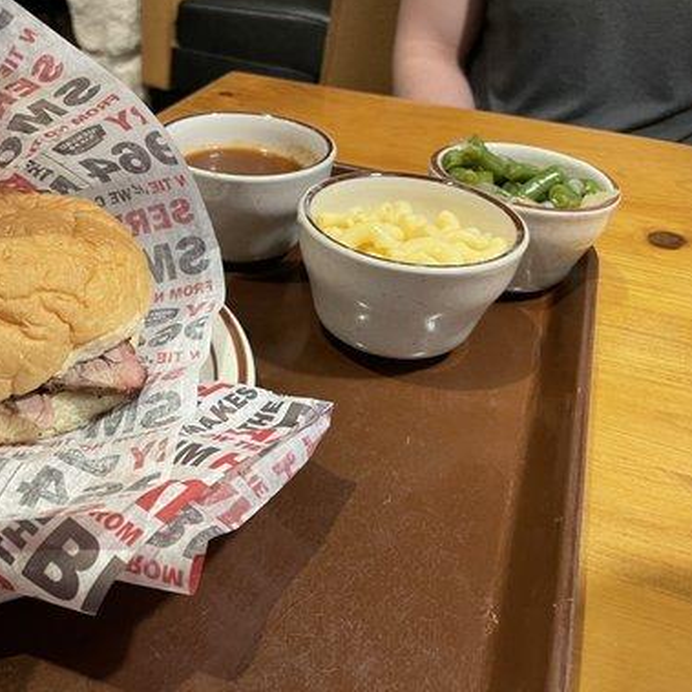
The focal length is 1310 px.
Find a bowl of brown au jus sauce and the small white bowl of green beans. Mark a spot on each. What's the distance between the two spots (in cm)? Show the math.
Bowl of brown au jus sauce: pixel (252, 178), depth ≈ 62.3 cm
Small white bowl of green beans: pixel (537, 199), depth ≈ 64.3 cm
Gap in the image plane ≈ 14.0 cm
Depth gap = 64.3 - 62.3 = 2.0 cm
Total distance = √(gap in the image plane² + depth gap²) = √(14.0² + 2.0²) = 14.1 cm
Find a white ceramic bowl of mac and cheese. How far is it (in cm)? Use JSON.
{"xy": [398, 285], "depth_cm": 56.1}
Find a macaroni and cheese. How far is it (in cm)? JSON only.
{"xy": [409, 236], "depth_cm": 60.2}
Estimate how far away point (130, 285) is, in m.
0.540
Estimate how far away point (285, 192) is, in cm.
63.3
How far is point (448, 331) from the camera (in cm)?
58.1
